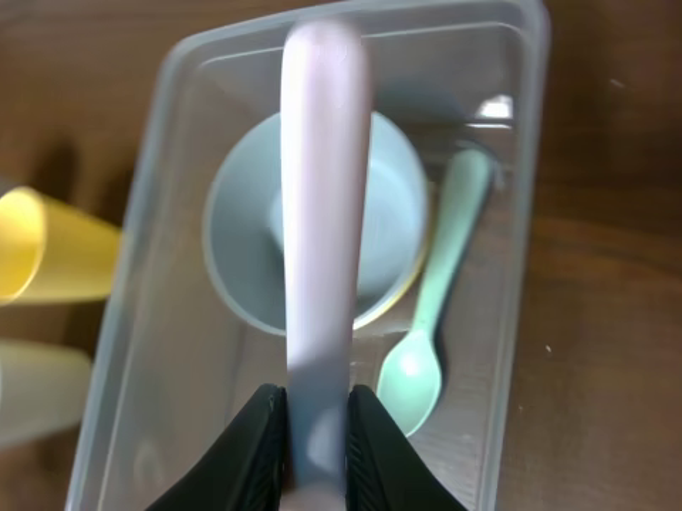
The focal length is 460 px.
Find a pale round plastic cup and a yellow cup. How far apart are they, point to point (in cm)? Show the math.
Pale round plastic cup: at (10, 383), depth ≈ 28.7 cm
Yellow cup: at (46, 247), depth ≈ 28.5 cm
Offset across the image ≈ 8.9 cm
Depth offset = 28.7 - 28.5 = 0.2 cm
Total distance = sqrt(offset across the image^2 + depth offset^2) = sqrt(8.9^2 + 0.2^2) = 8.9 cm
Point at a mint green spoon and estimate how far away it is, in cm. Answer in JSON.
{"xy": [408, 392], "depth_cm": 24.9}
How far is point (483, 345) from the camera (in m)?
0.240
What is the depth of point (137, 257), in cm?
22.8
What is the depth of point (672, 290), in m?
0.209
